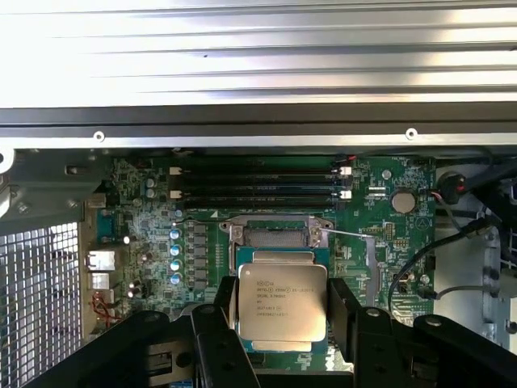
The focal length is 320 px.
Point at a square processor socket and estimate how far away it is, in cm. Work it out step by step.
Pixel: (283, 297)
Edges: (238, 301), (325, 303)
Span in pixels = √((325 − 238)² + (303 − 301)²) = 87 px
True span ≈ 3.8 cm
Distance from the camera = focal length × true span ÷ span in pixels = 320 × 3.8 ÷ 87 = 14.0 cm
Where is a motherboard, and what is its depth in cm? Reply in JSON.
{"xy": [196, 220], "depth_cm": 29.4}
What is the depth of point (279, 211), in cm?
29.1
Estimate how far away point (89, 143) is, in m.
0.145
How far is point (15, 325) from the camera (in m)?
0.306
